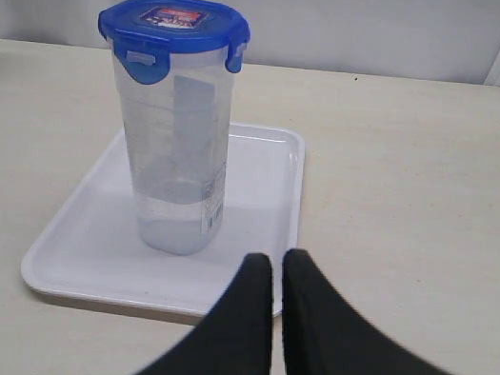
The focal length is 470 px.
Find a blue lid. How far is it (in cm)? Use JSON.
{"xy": [146, 29], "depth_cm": 26.1}
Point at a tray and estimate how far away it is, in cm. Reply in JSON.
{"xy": [90, 256], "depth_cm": 37.0}
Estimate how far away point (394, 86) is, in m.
0.704
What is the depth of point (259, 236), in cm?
40.5
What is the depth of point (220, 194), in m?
0.374
